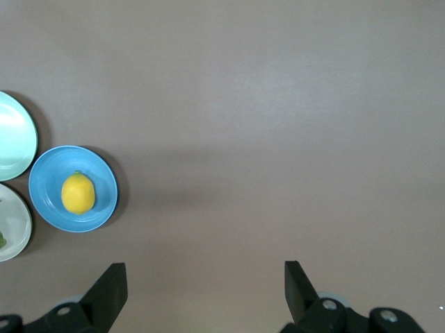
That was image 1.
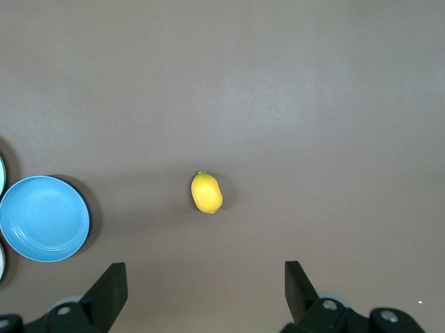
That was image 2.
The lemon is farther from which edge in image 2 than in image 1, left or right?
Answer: left
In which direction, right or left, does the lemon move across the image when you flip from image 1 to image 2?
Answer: right
